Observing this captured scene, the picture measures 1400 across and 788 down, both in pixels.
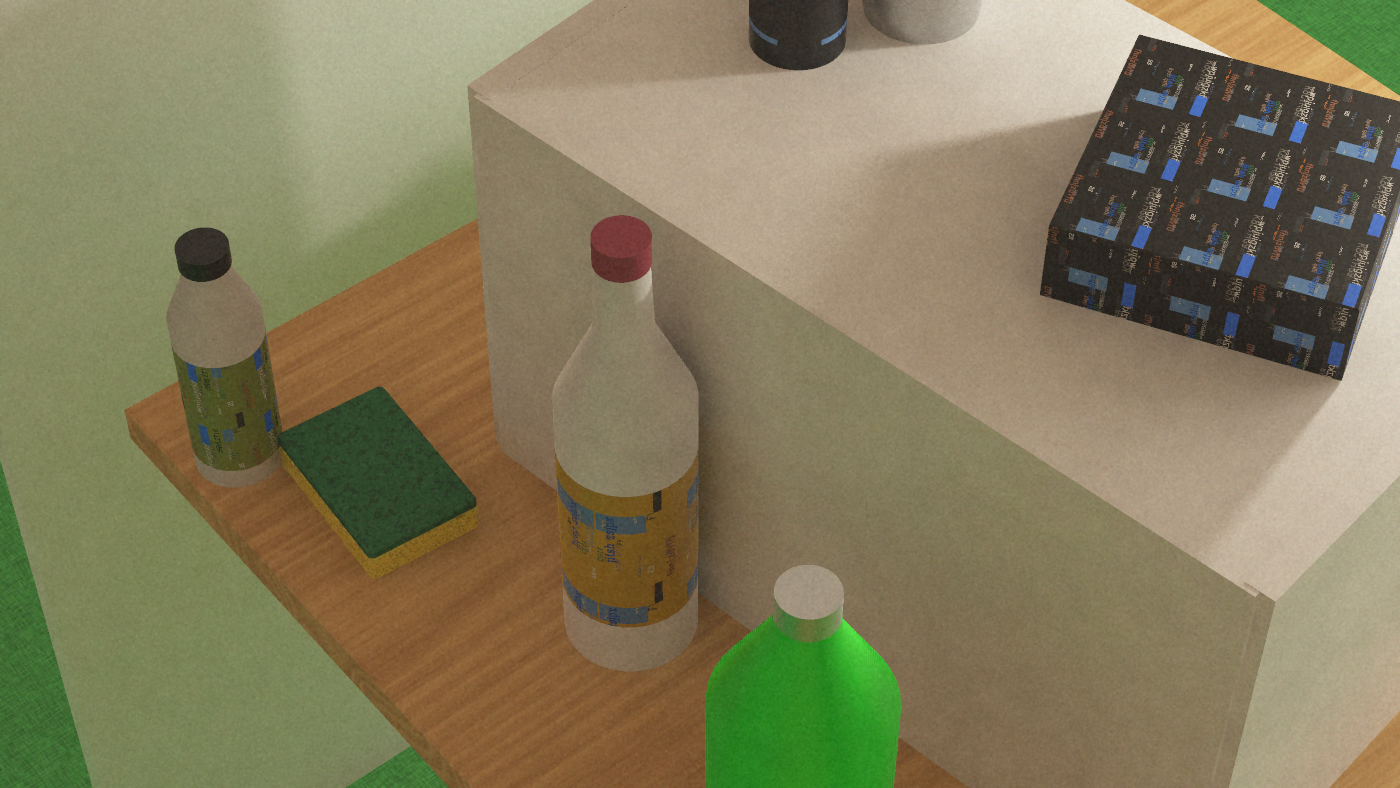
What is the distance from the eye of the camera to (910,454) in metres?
1.337

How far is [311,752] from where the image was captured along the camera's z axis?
2.390 m

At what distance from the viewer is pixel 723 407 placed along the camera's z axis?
1.435 m

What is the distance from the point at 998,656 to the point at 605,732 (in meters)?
0.241

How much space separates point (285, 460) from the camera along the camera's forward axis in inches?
63.81

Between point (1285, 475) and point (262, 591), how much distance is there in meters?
1.140

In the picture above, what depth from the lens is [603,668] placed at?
60.29 inches

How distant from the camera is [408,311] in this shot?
1.720m

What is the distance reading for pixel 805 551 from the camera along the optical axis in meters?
1.458

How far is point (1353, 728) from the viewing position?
1449 mm

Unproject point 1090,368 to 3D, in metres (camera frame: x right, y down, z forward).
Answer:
(0.186, -0.012, 1.303)

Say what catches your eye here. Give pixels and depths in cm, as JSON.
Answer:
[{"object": "sponge", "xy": [378, 481], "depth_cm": 159.1}]

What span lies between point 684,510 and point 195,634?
0.839m

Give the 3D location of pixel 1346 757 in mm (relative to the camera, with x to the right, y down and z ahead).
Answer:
(348, 195, 1472)

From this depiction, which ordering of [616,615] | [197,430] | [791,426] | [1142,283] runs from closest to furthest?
[1142,283]
[791,426]
[616,615]
[197,430]

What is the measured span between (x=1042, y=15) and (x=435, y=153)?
66.8 centimetres

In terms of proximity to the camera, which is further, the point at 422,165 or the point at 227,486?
the point at 422,165

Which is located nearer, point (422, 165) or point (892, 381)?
point (892, 381)
